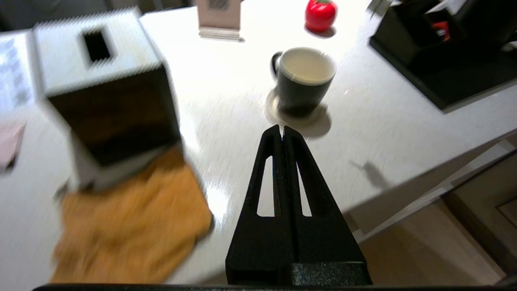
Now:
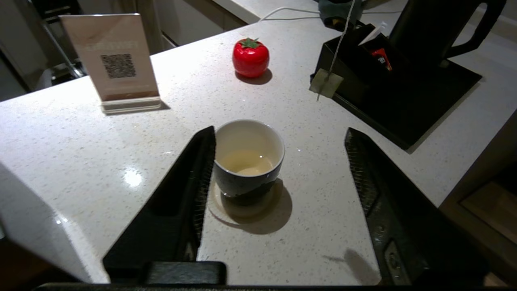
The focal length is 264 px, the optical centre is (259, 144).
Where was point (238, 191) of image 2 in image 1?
[294, 96]
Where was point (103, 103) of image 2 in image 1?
[200, 27]
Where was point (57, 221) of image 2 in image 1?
hidden
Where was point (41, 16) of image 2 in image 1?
out of view
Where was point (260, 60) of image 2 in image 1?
[327, 16]
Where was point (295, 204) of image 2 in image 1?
[334, 125]
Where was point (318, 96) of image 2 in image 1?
[373, 54]
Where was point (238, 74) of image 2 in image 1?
[307, 26]
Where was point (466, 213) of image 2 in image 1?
[502, 221]
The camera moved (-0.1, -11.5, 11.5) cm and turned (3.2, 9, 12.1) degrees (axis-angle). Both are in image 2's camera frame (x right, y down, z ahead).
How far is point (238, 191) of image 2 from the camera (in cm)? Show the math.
Match in image 1: (294, 96)
Lens distortion: small
With the camera's turn undone = (294, 96) rotated by (-3.2, -9, -12.1) degrees = (243, 109)
Parallax in y = 109 - 191 = -82 px
Pixels from centre = 109 - 144 = -35 px
Depth = (focal length · move down - pixels from centre · move ahead) / parallax = (264 · (-11.5) - (-35) · 11.5) / (-82) = (-3036 - (-402.5)) / (-82) = -2633.5 / (-82) = 32.1 cm
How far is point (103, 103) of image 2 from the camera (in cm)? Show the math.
Match in image 1: (200, 27)
Lens distortion: small
With the camera's turn undone = (200, 27) rotated by (-3.2, -9, -12.1) degrees = (134, 58)
Parallax in y = 58 - 103 = -45 px
Pixels from centre = 58 - 144 = -86 px
Depth = (focal length · move down - pixels from centre · move ahead) / parallax = (264 · (-11.5) - (-86) · 11.5) / (-45) = (-3036 - (-989)) / (-45) = -2047 / (-45) = 45.5 cm
